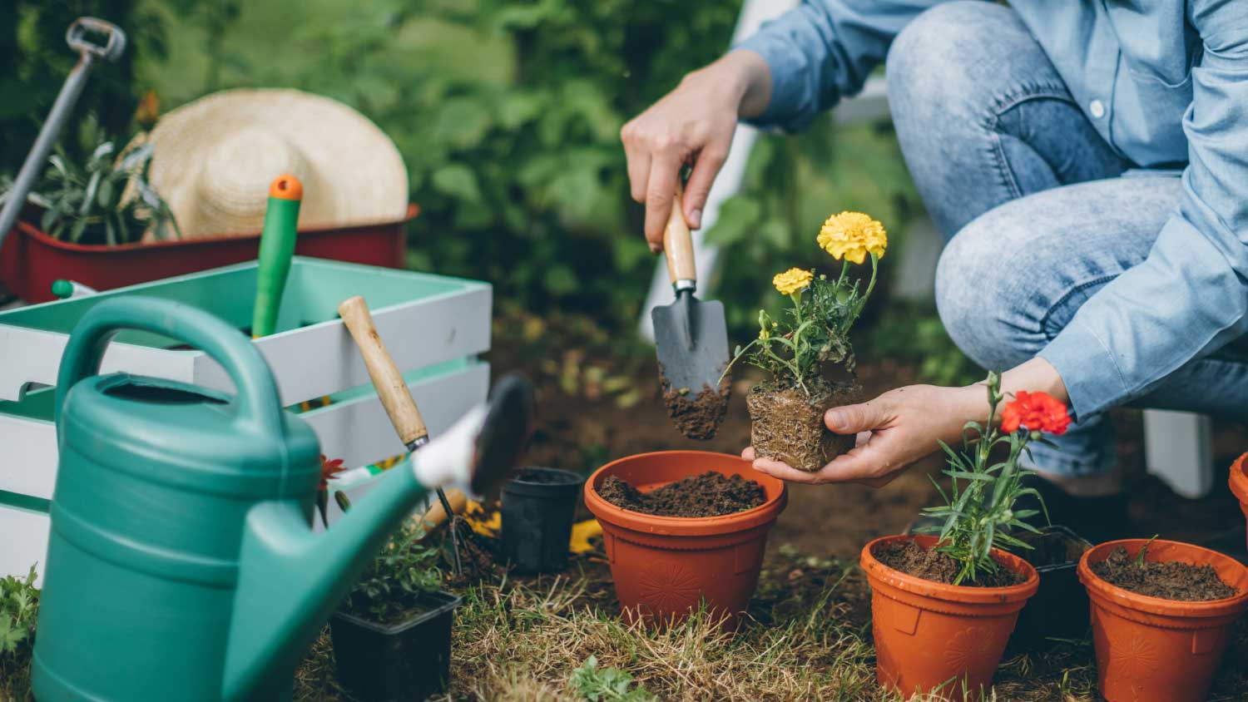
Which is nearer in depth, the terracotta flower pot at column 683, row 544 or the straw hat at column 269, row 147? -> The terracotta flower pot.
I need to know which of the garden tool in crate at column 396, row 397 and pixel column 657, row 70 is farther from the camera. -> Pixel column 657, row 70.
What's the 3D distance the terracotta flower pot at column 683, row 544 to the straw hat at column 269, row 147? Round it. -> About 3 feet.
How far is pixel column 513, row 301 from where the picture was taken? Round it. -> About 9 feet.
Work out how far pixel column 1077, row 63 is from the camera's viewpoint. Round it. -> About 6 feet.
In this picture, how far from the camera is pixel column 688, row 7? Round it. -> About 9 feet.
